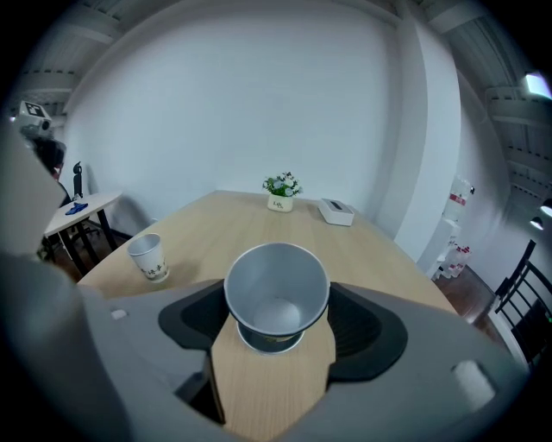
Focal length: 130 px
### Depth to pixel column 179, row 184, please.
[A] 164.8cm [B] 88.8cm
B

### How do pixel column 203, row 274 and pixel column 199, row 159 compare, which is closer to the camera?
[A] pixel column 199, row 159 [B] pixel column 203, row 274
B

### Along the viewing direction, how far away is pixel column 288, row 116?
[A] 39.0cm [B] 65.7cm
B

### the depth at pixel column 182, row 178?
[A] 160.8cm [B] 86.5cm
B

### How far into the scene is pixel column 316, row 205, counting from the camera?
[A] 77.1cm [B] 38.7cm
A

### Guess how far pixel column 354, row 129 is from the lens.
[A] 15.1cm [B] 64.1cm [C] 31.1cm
B

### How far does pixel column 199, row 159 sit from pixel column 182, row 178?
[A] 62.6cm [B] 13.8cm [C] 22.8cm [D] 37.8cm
C

